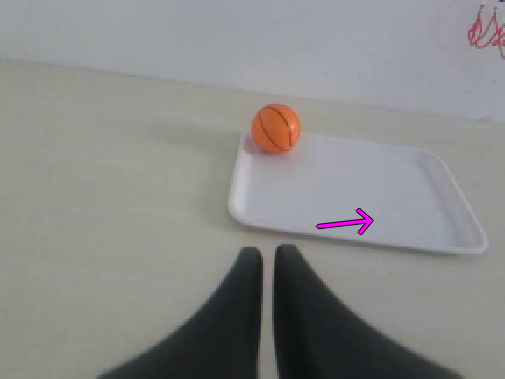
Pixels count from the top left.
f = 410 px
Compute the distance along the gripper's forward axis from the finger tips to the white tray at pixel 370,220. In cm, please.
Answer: ~28.7 cm
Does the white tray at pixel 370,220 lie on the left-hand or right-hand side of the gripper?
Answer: right
